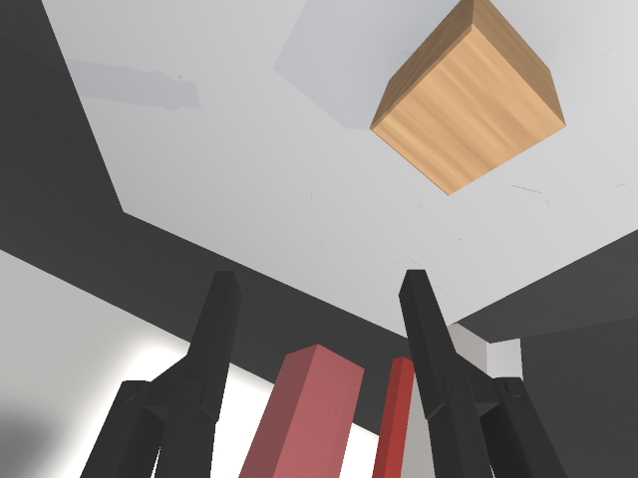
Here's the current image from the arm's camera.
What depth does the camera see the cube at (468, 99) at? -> approx. 0.13 metres
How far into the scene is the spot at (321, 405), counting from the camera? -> approx. 2.39 metres
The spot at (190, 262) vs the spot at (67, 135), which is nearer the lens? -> the spot at (67, 135)
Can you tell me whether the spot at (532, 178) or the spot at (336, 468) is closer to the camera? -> the spot at (532, 178)
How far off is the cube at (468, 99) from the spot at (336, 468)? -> approx. 2.72 metres
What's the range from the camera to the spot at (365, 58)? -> approx. 0.18 metres
